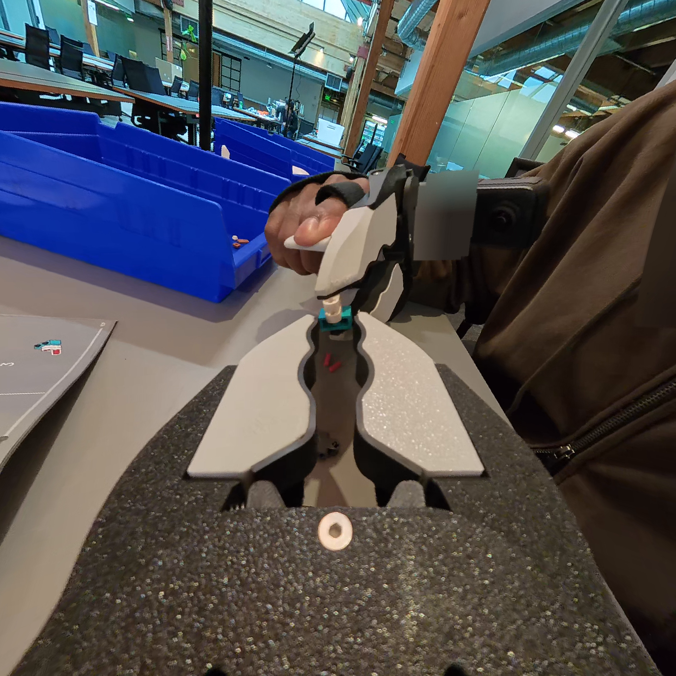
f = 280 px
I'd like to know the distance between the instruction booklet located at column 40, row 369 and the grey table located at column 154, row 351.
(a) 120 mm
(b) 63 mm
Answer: b
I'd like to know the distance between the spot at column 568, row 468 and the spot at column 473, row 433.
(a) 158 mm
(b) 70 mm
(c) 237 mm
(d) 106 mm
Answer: c
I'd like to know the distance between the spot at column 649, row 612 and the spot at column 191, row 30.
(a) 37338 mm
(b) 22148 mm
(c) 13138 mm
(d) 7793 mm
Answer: d
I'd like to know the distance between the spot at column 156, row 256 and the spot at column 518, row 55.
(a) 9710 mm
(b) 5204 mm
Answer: b
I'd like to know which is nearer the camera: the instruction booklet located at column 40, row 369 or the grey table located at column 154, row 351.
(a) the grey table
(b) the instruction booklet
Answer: b
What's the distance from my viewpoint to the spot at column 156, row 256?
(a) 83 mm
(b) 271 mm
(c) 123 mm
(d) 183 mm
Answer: b
